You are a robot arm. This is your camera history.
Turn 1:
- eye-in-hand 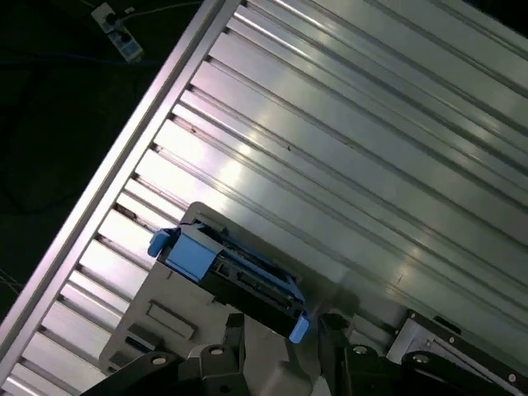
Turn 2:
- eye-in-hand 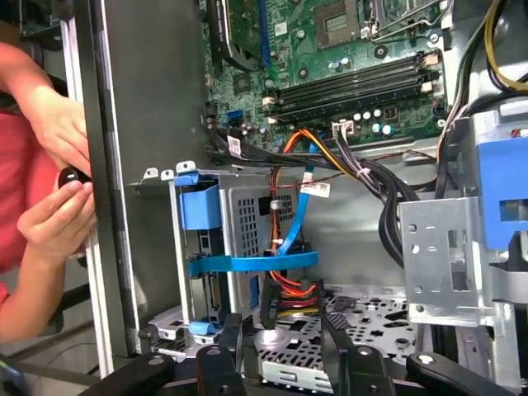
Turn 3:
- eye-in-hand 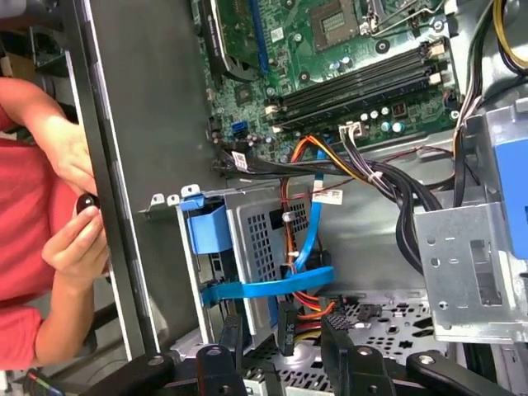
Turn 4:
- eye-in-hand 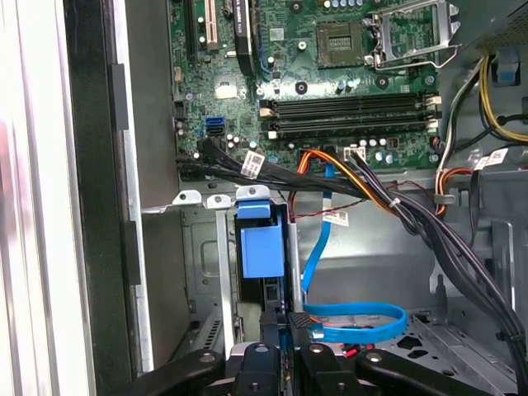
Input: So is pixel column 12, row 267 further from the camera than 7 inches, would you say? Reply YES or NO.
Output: YES
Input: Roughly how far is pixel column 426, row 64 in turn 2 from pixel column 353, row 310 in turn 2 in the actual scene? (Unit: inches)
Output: 8.6 inches
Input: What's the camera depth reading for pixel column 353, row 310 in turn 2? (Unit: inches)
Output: 11.6 inches
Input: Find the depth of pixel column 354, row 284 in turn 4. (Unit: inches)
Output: 12.9 inches
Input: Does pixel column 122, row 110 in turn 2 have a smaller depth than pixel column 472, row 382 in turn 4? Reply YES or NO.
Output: NO
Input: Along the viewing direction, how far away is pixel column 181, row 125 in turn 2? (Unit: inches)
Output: 13.3 inches
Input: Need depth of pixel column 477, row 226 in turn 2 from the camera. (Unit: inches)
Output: 5.8 inches
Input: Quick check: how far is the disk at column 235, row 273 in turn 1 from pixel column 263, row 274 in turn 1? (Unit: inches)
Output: 1.5 inches
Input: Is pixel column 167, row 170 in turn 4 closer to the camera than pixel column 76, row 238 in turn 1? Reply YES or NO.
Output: YES
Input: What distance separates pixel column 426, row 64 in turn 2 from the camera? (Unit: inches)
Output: 10.5 inches
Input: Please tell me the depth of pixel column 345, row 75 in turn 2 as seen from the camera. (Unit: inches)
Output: 12.0 inches
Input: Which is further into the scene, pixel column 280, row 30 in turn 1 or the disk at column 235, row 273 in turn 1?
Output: pixel column 280, row 30 in turn 1
